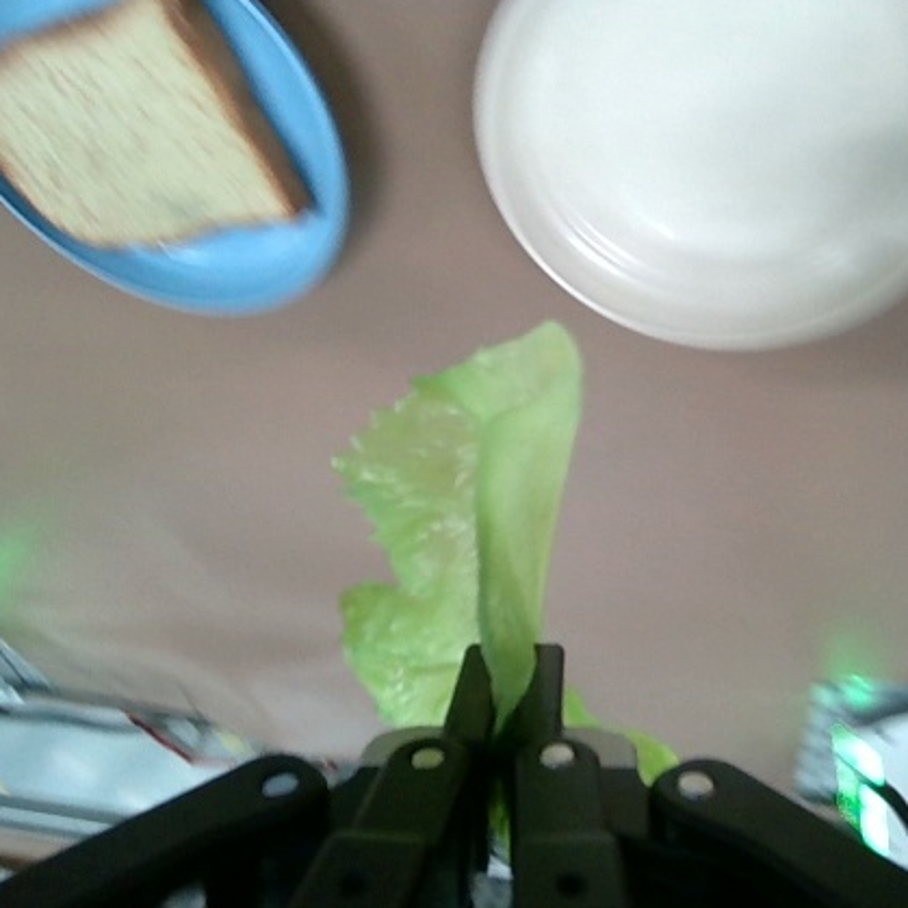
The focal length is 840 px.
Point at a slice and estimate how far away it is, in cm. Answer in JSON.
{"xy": [118, 115], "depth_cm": 37.3}
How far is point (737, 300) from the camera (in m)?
0.401
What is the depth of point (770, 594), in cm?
59.5
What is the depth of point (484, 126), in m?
0.356
